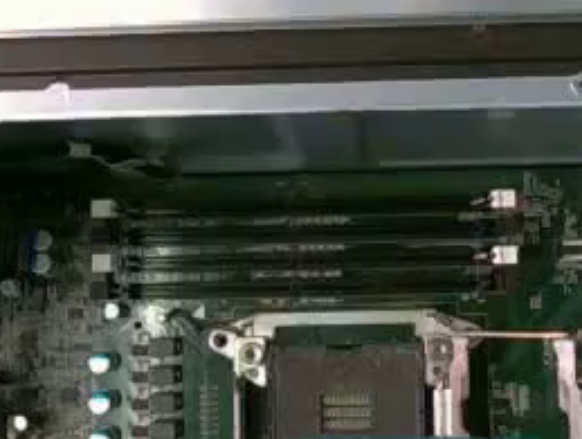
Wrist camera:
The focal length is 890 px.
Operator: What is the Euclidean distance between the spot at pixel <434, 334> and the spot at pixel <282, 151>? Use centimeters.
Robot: Looks like 8.8 centimeters.
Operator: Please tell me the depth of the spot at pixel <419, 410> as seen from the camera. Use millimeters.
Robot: Somewhere near 328 millimeters.
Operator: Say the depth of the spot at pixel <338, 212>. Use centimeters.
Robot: It's 34.0 centimeters away.
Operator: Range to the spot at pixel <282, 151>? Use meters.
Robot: Roughly 0.313 meters from the viewpoint.
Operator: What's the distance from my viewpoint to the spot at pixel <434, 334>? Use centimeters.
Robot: Looks like 32.8 centimeters.
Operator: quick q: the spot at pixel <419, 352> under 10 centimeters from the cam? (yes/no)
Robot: No.
